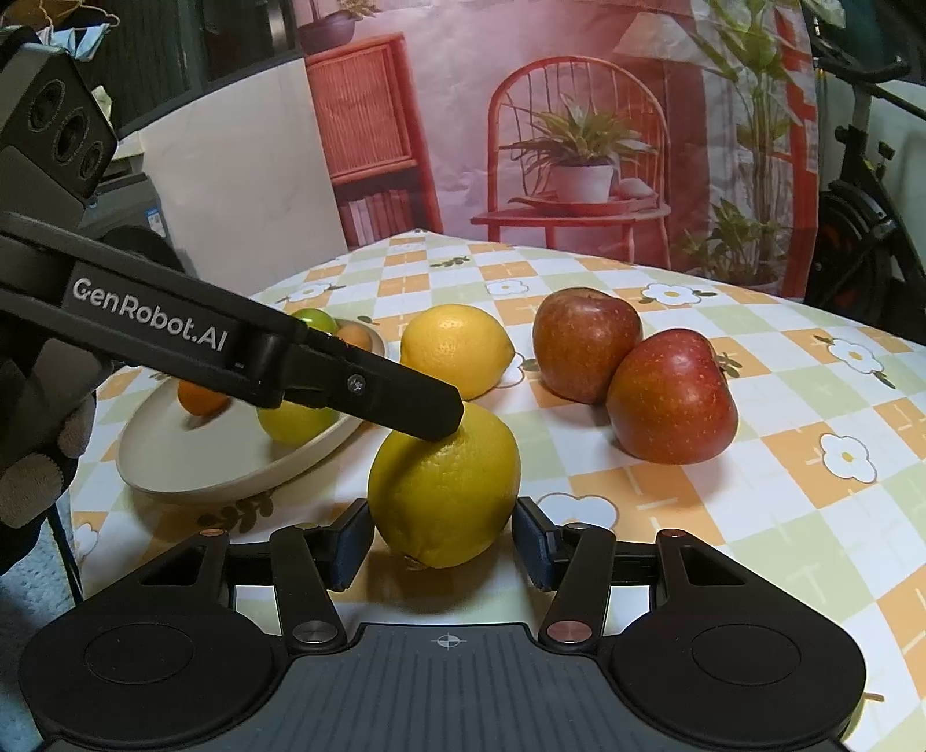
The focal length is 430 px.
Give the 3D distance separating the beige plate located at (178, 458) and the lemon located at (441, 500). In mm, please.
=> roughly 214 mm
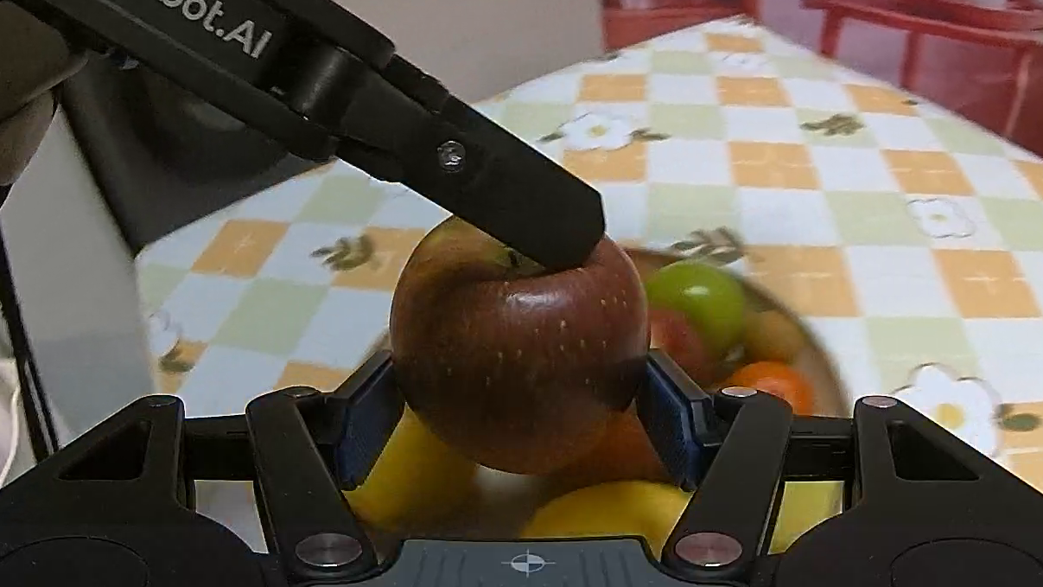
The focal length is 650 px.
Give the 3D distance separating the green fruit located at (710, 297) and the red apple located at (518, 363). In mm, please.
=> roughly 146 mm
